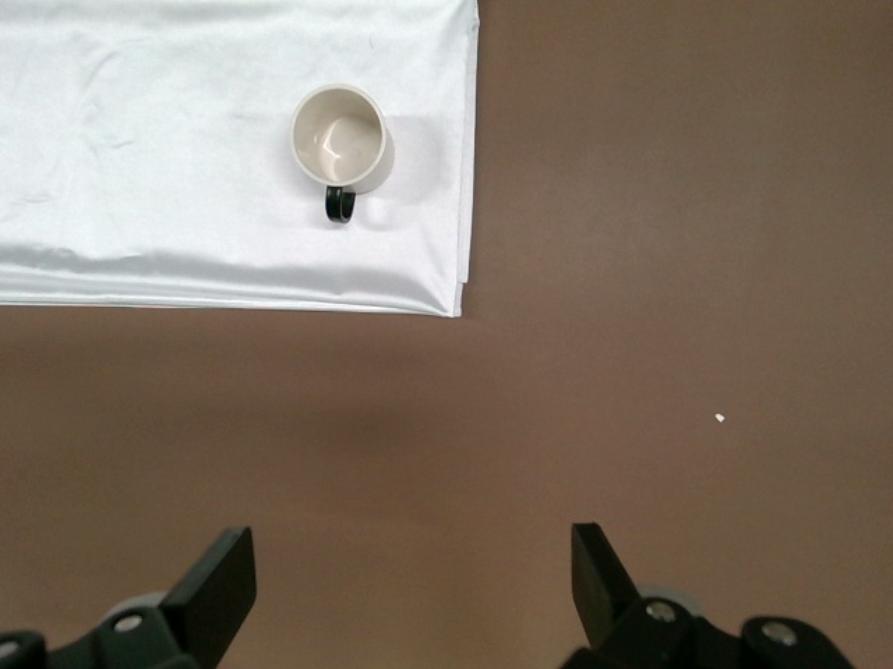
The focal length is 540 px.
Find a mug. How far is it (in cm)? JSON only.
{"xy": [342, 142], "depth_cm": 60.0}
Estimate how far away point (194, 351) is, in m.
0.634
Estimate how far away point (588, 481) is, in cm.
62.4
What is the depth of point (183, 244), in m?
0.616
